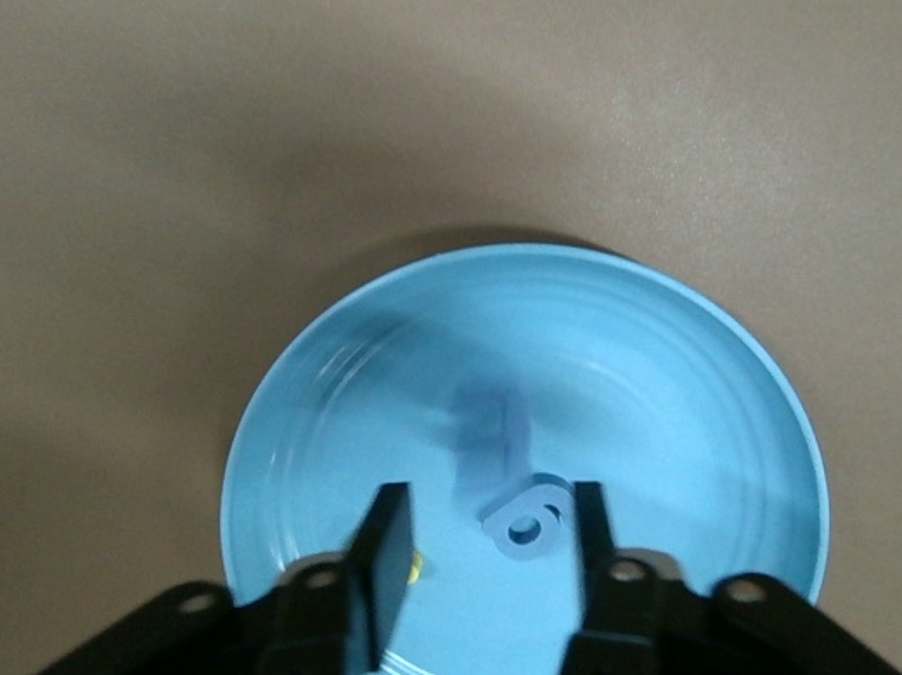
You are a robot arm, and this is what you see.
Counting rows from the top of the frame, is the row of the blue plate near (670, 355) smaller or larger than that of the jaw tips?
smaller

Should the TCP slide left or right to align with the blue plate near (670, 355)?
right

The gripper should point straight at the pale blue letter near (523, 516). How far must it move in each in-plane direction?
right 0.7cm; down 3.5cm

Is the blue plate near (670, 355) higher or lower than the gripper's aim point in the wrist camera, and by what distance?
up 2.5cm

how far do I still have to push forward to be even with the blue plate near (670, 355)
6.0cm

